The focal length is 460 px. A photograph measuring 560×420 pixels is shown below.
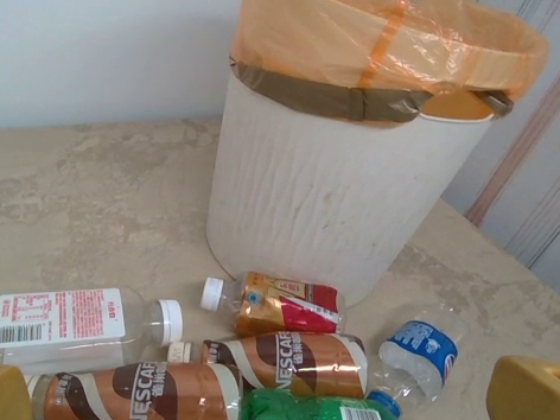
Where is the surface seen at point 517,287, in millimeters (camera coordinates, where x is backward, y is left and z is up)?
(-645, -322, -106)

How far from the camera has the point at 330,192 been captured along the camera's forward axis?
1.287 feet

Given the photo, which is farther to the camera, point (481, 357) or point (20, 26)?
point (20, 26)

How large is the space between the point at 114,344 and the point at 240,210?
0.171 metres

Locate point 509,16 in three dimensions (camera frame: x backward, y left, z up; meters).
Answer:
(-0.455, -0.219, 0.186)

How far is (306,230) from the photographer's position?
1.384 ft

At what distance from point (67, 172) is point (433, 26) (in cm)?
45.1

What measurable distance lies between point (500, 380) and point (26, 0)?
0.638 meters

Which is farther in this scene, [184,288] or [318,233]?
[184,288]

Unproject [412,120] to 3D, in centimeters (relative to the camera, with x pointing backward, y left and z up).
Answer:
(-34.6, -9.7, 6.6)

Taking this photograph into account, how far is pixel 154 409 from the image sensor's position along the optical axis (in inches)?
12.14

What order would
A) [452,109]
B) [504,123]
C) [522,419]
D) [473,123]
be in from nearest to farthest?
[522,419] → [452,109] → [473,123] → [504,123]

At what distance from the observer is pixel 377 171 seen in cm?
37.6

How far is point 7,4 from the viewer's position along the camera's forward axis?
0.531m

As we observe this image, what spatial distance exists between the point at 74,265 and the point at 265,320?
201 millimetres

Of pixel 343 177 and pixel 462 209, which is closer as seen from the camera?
pixel 343 177

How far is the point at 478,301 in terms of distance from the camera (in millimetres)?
596

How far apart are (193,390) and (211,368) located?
0.023m

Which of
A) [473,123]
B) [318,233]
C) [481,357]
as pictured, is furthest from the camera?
[481,357]

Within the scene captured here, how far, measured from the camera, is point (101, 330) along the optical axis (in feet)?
1.151

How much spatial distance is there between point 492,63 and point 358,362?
246mm

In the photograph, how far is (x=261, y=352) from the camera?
375 millimetres

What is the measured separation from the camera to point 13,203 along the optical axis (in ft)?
1.611
